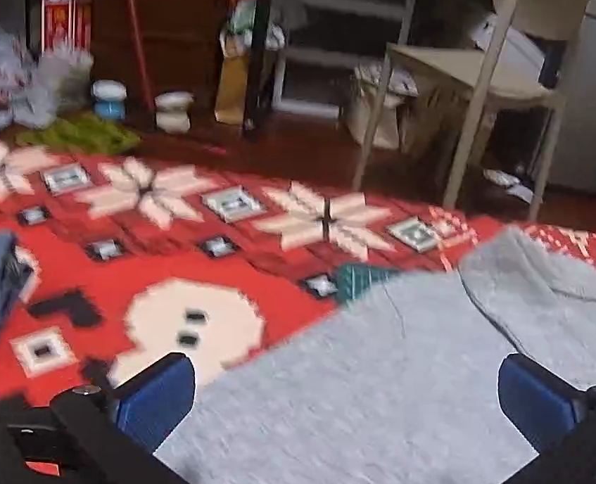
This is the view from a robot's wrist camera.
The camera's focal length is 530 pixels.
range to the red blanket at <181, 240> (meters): 0.32
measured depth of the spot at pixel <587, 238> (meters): 0.39
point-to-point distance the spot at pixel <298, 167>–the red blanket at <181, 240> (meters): 1.24
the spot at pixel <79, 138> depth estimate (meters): 1.42
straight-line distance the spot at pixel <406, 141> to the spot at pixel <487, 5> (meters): 0.54
